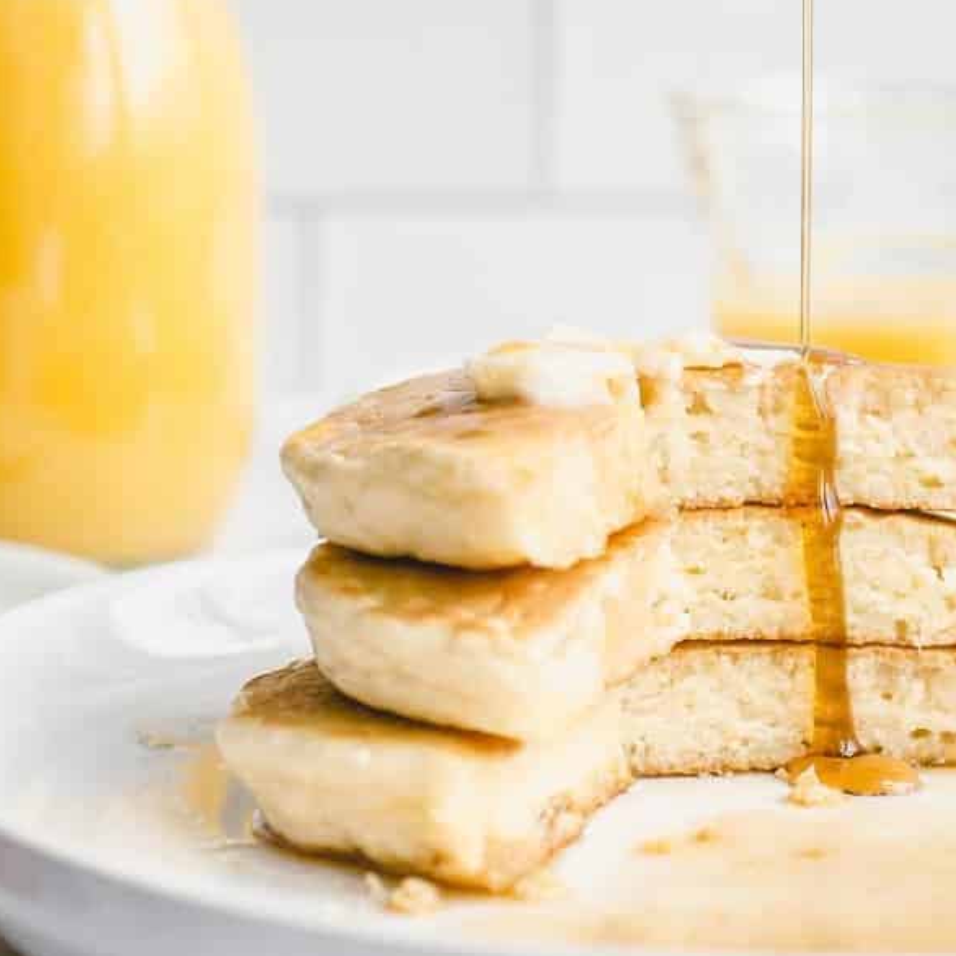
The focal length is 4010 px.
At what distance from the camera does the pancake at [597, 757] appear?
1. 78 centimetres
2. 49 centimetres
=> 2. 49 centimetres
